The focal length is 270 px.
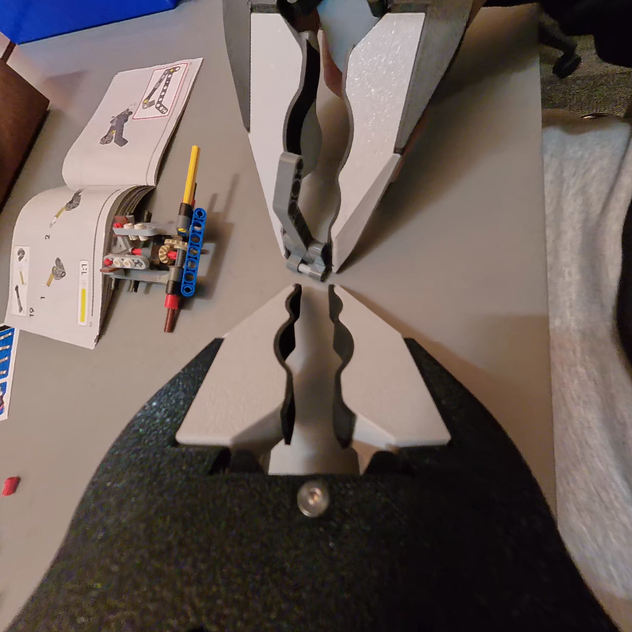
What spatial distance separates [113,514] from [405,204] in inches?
6.90

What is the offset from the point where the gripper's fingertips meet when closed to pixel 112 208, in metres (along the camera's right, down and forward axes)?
(-0.143, -0.061, 0.033)

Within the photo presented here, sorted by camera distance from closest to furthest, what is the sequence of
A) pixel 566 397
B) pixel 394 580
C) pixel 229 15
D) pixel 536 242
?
pixel 394 580 < pixel 229 15 < pixel 536 242 < pixel 566 397

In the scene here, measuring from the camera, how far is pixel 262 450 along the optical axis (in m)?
0.07

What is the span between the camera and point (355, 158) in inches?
4.52

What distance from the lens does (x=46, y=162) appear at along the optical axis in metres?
0.26

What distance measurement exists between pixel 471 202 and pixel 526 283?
53mm

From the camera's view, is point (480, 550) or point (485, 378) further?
point (485, 378)

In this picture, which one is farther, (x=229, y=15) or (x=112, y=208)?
(x=112, y=208)

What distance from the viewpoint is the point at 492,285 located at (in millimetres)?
134

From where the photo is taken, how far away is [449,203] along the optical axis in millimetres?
151

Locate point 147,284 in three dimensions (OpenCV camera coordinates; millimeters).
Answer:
(-121, -23, 191)

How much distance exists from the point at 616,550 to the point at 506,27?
31.4 centimetres

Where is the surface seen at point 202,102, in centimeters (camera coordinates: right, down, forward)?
(-9.7, -18.2, 22.7)

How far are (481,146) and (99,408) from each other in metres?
0.29

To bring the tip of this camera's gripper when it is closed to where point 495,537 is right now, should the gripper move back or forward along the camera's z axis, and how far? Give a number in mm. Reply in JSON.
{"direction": "back", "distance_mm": 107}

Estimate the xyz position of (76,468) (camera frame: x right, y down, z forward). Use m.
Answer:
(-0.151, 0.096, 0.167)

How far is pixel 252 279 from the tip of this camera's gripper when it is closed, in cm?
4.6

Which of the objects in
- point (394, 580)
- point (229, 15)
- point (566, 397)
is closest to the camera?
point (394, 580)

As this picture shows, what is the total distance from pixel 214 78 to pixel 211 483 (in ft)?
1.01

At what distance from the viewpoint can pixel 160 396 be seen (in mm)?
74

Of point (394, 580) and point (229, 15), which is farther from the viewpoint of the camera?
point (229, 15)

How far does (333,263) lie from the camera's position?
14.8cm

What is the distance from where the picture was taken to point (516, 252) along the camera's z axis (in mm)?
135

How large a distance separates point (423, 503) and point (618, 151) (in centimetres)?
27.7

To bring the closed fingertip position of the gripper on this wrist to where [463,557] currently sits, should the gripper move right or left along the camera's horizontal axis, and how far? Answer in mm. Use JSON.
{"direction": "right", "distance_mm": 24}

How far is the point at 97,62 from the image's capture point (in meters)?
0.29
